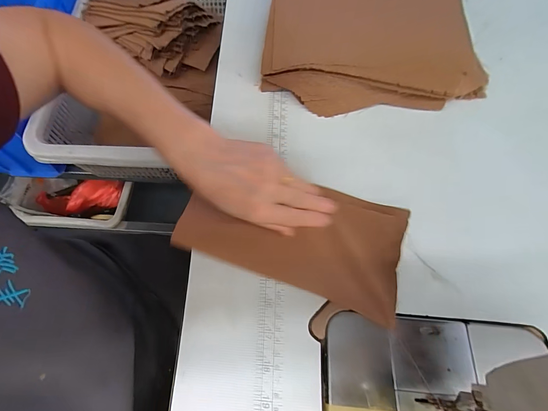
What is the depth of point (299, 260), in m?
0.284
